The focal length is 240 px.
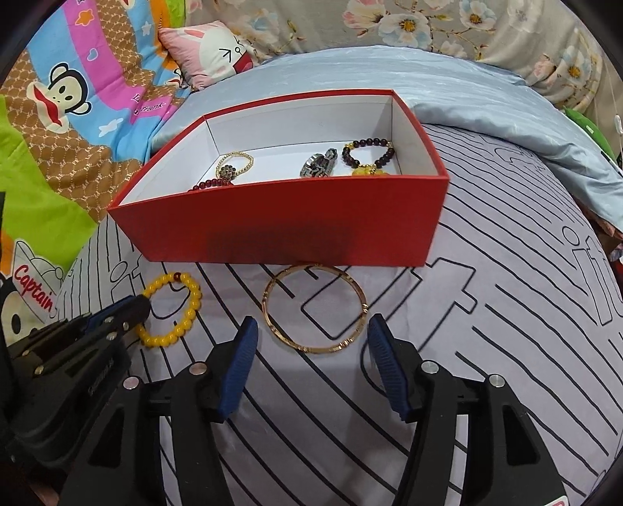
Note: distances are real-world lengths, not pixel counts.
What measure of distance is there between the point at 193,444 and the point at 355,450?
0.262ft

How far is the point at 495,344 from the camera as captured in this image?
0.102 meters

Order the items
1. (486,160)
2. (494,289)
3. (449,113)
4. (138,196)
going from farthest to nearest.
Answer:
1. (449,113)
2. (486,160)
3. (138,196)
4. (494,289)

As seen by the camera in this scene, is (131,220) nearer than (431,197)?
No

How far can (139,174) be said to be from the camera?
16.4 cm

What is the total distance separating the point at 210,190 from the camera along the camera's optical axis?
0.110 meters

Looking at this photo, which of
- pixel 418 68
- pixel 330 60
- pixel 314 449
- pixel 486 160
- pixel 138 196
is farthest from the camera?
pixel 330 60

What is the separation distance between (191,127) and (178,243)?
166 millimetres

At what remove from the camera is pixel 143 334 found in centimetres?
13.7

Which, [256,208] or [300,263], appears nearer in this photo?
[256,208]

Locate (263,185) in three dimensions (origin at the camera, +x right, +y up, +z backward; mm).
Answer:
(-22, 35, -105)

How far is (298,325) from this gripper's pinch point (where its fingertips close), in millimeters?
10

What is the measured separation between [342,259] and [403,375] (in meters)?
0.085

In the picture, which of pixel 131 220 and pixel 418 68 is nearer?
pixel 131 220

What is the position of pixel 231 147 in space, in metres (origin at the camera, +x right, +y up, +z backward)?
(-0.105, 0.148, -0.276)

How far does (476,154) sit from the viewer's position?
0.699ft

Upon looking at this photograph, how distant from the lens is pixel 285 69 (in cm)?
55.7

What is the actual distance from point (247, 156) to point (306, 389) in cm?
25.5

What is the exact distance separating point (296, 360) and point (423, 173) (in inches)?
5.17

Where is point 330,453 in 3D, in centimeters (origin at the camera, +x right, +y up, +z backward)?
(0.8, -9.2, -8.8)

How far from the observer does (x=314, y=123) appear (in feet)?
0.792

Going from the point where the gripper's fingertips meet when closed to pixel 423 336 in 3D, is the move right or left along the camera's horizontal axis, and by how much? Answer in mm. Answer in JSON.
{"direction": "right", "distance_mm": 58}

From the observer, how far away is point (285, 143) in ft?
0.870

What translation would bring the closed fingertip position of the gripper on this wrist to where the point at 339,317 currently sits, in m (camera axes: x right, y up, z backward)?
(0.014, 0.006, -0.002)

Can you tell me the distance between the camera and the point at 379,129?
235 mm

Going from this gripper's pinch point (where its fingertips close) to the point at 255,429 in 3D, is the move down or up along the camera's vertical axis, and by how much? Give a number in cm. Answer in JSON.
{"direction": "down", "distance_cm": 5.0}

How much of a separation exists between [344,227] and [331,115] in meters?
0.180
